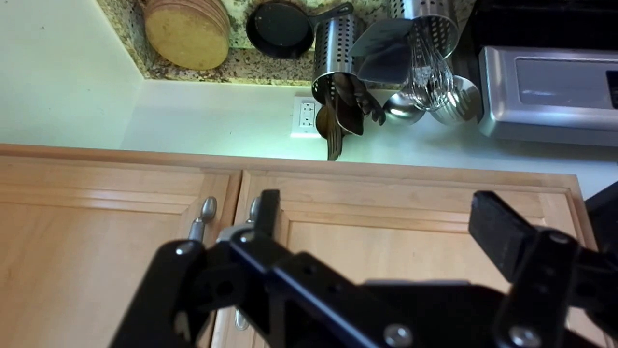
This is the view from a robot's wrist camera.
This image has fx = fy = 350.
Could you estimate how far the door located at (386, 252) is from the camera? 358 millimetres
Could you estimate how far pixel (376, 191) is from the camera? 377 millimetres
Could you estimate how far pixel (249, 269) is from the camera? 104 millimetres
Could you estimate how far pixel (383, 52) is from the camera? 584 millimetres
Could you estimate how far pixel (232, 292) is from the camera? 116 millimetres
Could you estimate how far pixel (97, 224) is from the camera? 380 millimetres
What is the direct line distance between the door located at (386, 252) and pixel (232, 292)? 266 millimetres
